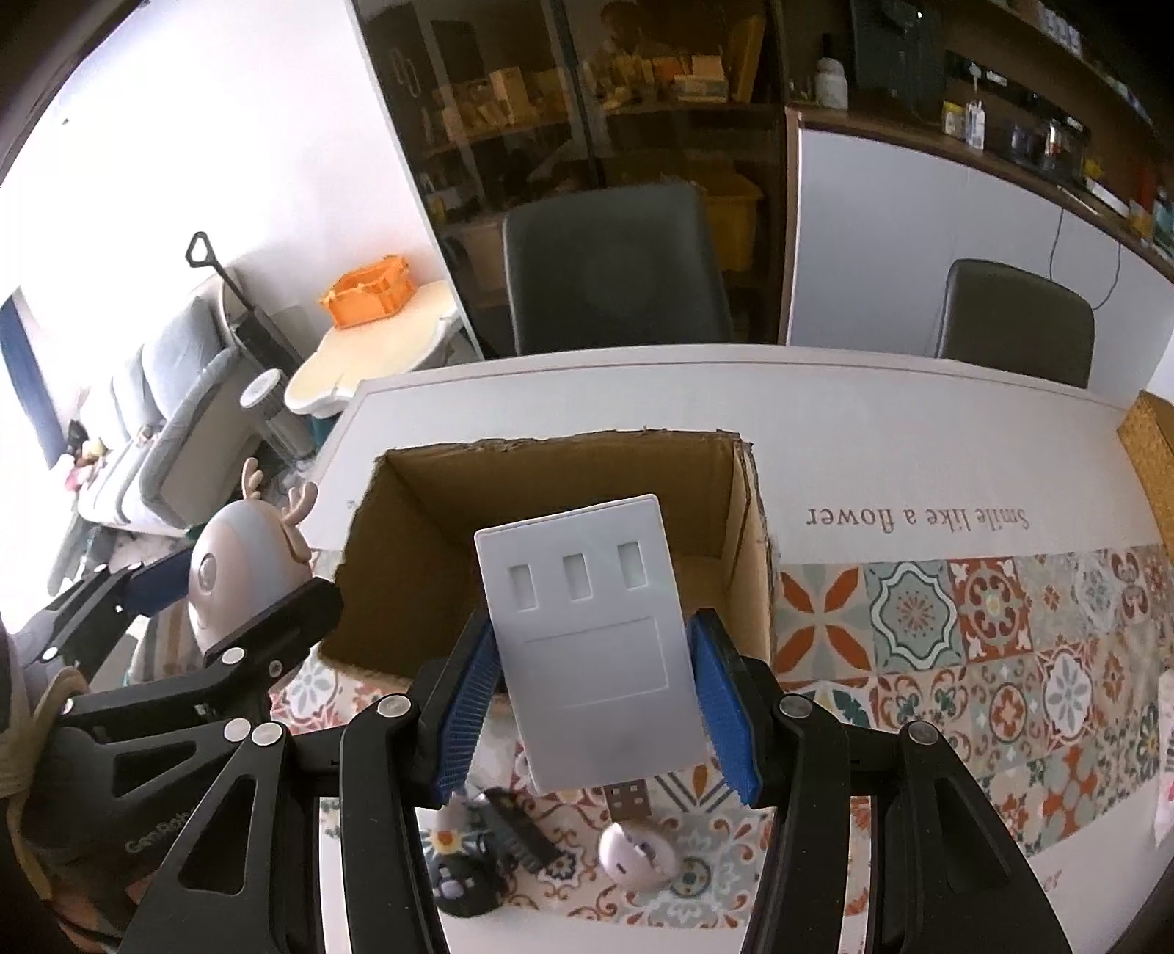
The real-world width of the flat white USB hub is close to 47 mm.
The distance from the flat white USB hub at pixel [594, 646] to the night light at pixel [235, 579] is 115 mm.
